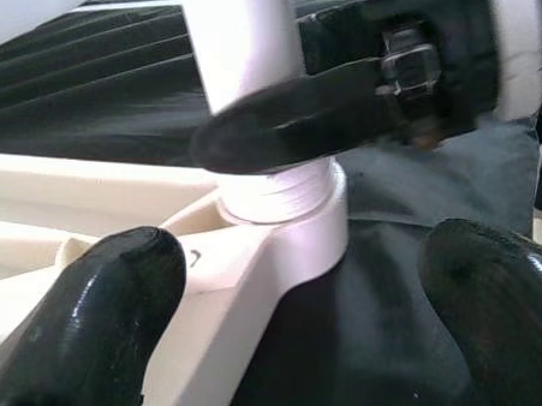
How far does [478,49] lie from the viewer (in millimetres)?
150

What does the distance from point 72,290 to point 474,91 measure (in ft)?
0.445

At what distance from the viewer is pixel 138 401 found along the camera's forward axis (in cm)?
7.5

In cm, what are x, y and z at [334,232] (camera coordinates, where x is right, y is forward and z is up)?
(2.9, 22.4, -1.4)

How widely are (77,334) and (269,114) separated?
0.364 ft

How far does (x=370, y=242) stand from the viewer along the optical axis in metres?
0.253

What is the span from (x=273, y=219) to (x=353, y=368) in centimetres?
6.9

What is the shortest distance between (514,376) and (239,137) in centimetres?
11.7

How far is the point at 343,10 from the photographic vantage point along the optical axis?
7.00 inches

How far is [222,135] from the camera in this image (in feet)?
0.555

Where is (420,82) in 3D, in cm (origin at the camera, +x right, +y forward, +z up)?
(4.6, 15.2, 3.7)

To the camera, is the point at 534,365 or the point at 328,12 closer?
the point at 534,365

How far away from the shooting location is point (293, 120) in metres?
0.158

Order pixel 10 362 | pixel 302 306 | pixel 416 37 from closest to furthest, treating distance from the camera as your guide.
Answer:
1. pixel 10 362
2. pixel 416 37
3. pixel 302 306

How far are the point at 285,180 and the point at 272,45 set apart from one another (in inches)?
1.99

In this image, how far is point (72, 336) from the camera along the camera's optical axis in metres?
0.062

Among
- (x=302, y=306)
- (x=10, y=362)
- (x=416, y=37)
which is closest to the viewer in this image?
(x=10, y=362)

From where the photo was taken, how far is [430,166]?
29.3 cm

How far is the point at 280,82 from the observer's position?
175 millimetres

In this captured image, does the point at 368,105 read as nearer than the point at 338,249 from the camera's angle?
Yes

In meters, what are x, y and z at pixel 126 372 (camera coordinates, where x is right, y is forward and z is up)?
(-0.021, 0.069, -0.024)

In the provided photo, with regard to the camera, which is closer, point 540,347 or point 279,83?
point 540,347

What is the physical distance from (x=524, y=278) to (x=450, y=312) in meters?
0.023
